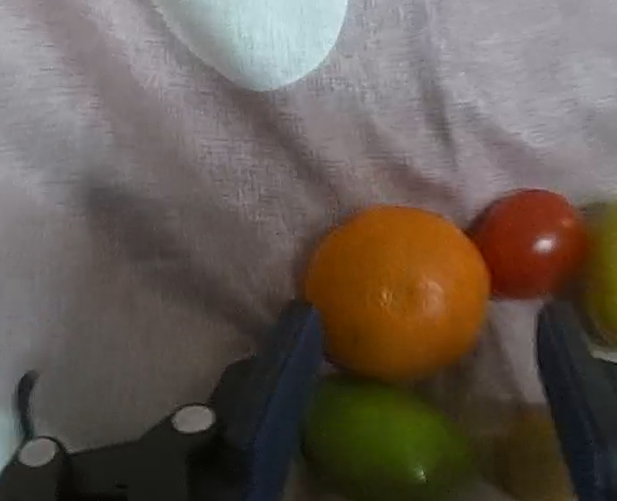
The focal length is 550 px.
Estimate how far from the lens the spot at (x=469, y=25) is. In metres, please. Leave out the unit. 0.140
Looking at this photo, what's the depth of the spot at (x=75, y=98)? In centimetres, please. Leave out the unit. 12.4
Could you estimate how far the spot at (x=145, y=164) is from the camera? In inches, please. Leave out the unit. 5.1
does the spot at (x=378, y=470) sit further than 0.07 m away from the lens yes
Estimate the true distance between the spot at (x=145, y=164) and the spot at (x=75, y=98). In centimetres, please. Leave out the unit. 2.4
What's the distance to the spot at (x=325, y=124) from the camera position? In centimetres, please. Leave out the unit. 13.9
